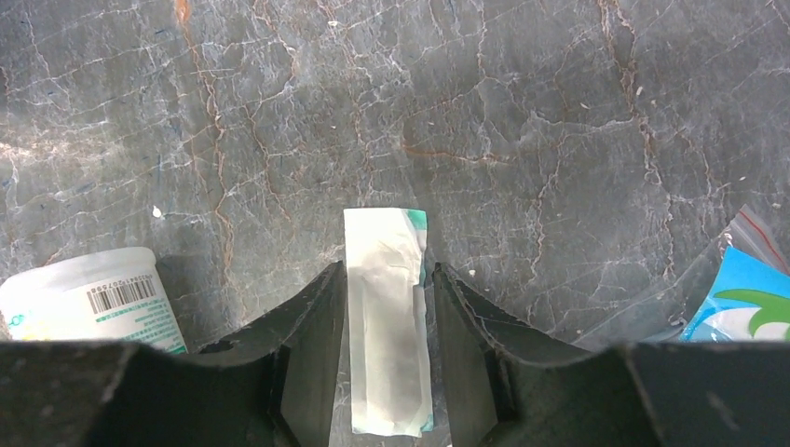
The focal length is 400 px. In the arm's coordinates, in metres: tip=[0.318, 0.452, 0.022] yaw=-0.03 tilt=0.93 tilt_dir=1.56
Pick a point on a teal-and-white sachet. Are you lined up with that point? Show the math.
Teal-and-white sachet: at (385, 230)
Going straight down, the gripper lands at: (389, 268)
Gap right in the image: about -0.002 m
Gap up in the image: about 0.015 m
Image right, in the arm's axes = (cos(yaw), sin(yaw)) = (cos(-0.03), sin(-0.03)) = (1.000, -0.030)
Image up, in the arm's axes = (-sin(yaw), cos(yaw)) = (0.030, 1.000)
Move = gap right * image right + gap up * image up = -0.002 * (1.000, -0.030) + 0.015 * (0.030, 1.000) = (-0.002, 0.015) m
Goal = tip + move = (0.318, 0.452) + (-0.002, 0.015) = (0.316, 0.467) m
Distance to move = sqrt((-0.002)^2 + 0.015^2) = 0.015 m
Lined up (within 0.02 m)? 0.015 < 0.02, so yes
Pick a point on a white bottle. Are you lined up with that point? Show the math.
White bottle: at (91, 297)
Going straight down, the gripper lands at: (389, 268)
Gap right in the image: about -0.093 m
Gap up in the image: about -0.007 m
Image right, in the arm's axes = (cos(yaw), sin(yaw)) = (cos(-0.03), sin(-0.03)) = (1.000, -0.030)
Image up, in the arm's axes = (-sin(yaw), cos(yaw)) = (0.030, 1.000)
Move = gap right * image right + gap up * image up = -0.093 * (1.000, -0.030) + (-0.007) * (0.030, 1.000) = (-0.093, -0.004) m
Goal = tip + move = (0.318, 0.452) + (-0.093, -0.004) = (0.225, 0.448) m
Distance to move = sqrt((-0.093)^2 + (-0.004)^2) = 0.093 m
Lined up (within 0.02 m)? 0.093 >= 0.02, so no
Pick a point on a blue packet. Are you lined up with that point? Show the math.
Blue packet: at (742, 314)
Going straight down, the gripper lands at: (389, 268)
Gap right in the image: about 0.111 m
Gap up in the image: about -0.012 m
Image right, in the arm's axes = (cos(yaw), sin(yaw)) = (cos(-0.03), sin(-0.03)) = (1.000, -0.030)
Image up, in the arm's axes = (-sin(yaw), cos(yaw)) = (0.030, 1.000)
Move = gap right * image right + gap up * image up = 0.111 * (1.000, -0.030) + (-0.012) * (0.030, 1.000) = (0.111, -0.015) m
Goal = tip + move = (0.318, 0.452) + (0.111, -0.015) = (0.429, 0.437) m
Distance to move = sqrt(0.111^2 + (-0.015)^2) = 0.112 m
Lined up (within 0.02 m)? 0.112 >= 0.02, so no
